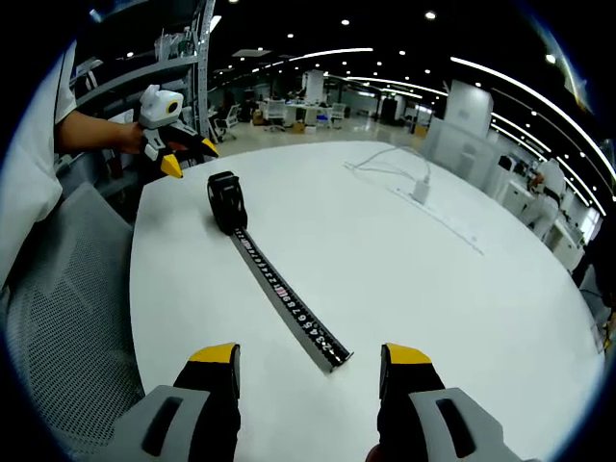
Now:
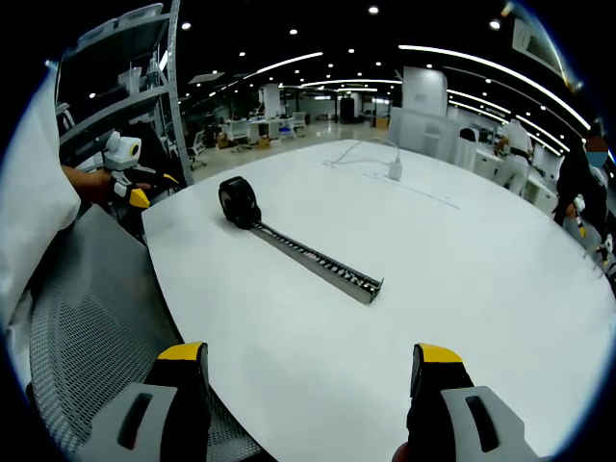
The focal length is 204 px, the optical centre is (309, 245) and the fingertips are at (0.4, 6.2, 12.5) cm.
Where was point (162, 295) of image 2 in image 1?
[128, 292]
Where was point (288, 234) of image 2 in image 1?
[267, 253]
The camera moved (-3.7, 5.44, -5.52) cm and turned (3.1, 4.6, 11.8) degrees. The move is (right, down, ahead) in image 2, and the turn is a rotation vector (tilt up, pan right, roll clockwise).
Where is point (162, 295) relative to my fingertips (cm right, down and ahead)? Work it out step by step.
Match in image 1: (128, 292)
Lens distortion: too large to triangulate
Depth ~ 24.6 cm
Right of the camera ~ -22.5 cm
Down from the camera ~ 7.6 cm
Offset = (right, down, depth) - fingertips = (-22.5, 7.6, 24.6) - (0.4, 6.2, 12.5) = (-22.9, 1.4, 12.1) cm
Is that point where the fingertips would close? no
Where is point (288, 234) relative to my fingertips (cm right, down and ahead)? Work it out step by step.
Match in image 1: (267, 253)
Lens distortion: small
With the camera's turn undone = (267, 253) rotated by (-3.1, -4.6, -11.8) degrees = (253, 275)
Shift in y = 275 - 234 = 41 px
Pixels from centre = 275 - 245 = 30 px
Depth = (focal length * move down - pixels from centre * move ahead) / shift = (204 * 5.44 - 30 * (-5.52)) / 41 = (1109.76 - (-165.6)) / 41 = 1275.36 / 41 = 31.1 cm
Right of the camera = (x - centre x) * depth / focal length = (288 - 309) * 31.1 / 204 = -3.2 cm
Down from the camera = (y - centre y) * depth / focal length = (234 - 245) * 31.1 / 204 = -1.7 cm
Offset = (right, down, depth) - fingertips = (-3.2, -1.7, 31.1) - (0.4, 6.2, 12.5) = (-3.6, -7.9, 18.6) cm
Is that point where the fingertips would close? no
